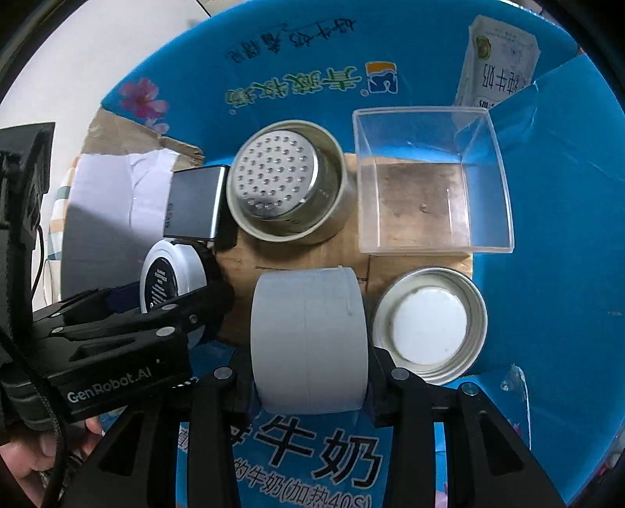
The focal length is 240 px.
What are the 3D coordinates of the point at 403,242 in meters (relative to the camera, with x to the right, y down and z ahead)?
(0.056, -0.015, 0.142)

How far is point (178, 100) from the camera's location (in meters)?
0.11

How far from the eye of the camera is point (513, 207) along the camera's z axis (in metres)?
0.10

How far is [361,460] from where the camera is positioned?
99 mm

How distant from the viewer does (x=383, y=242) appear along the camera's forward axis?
145 millimetres

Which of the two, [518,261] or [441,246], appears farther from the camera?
[441,246]

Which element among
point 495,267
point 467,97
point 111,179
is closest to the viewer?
point 467,97

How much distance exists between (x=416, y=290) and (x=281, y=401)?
82 millimetres

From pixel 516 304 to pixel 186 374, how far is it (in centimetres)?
15.8

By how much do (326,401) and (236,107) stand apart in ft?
0.53

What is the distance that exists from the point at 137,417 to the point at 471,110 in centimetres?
19.7

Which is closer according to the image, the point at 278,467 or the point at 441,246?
the point at 278,467

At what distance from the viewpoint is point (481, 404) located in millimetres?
57

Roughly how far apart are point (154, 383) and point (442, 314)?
0.13 m

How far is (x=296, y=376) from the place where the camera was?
0.08 meters

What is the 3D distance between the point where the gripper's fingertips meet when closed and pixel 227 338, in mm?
89

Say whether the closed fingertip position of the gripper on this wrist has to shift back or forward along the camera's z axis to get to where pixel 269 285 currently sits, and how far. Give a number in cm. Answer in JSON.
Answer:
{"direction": "back", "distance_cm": 3.5}

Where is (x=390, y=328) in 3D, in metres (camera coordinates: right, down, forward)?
(0.041, 0.032, 0.119)

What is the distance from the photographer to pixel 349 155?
0.483ft

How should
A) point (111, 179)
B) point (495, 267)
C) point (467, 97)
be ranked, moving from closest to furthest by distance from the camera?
point (467, 97) → point (495, 267) → point (111, 179)

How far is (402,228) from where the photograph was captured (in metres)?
0.14

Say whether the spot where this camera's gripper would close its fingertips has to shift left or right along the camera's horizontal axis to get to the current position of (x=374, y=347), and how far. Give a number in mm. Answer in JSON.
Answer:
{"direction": "right", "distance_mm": 26}

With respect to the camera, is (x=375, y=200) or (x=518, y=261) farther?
(x=375, y=200)

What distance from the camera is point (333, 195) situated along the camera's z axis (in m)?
0.11

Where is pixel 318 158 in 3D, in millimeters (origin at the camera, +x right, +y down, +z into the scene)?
(3, -49, 103)

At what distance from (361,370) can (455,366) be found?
0.222 ft

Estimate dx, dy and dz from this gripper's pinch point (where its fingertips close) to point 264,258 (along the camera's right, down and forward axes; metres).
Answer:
(-0.035, -0.042, 0.042)
